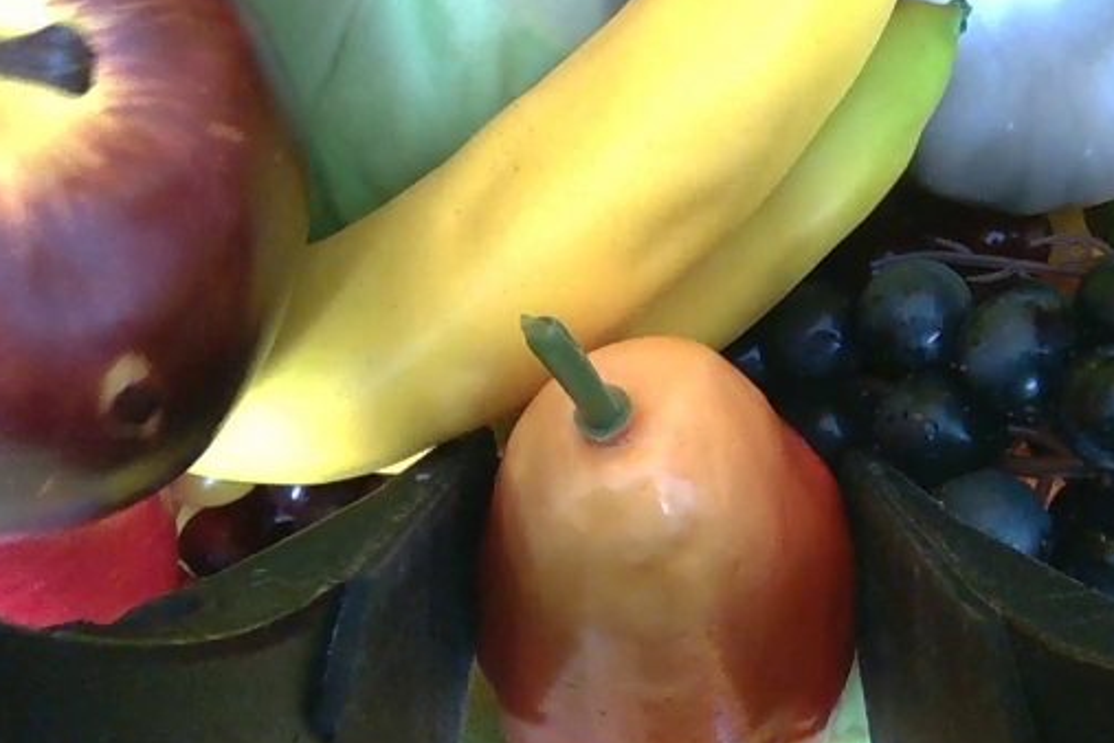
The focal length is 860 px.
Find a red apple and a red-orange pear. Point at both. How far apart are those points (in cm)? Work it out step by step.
Red apple: at (91, 192), depth ≈ 8.0 cm
Red-orange pear: at (662, 631), depth ≈ 10.4 cm
Offset in the image plane ≈ 7.3 cm
Depth offset = 10.4 - 8.0 = 2.4 cm
Total distance = sqrt(offset in the image plane^2 + depth offset^2) = sqrt(7.3^2 + 2.4^2) = 7.7 cm
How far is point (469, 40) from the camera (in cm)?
11.1
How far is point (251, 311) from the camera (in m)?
0.095
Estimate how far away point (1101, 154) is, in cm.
14.3
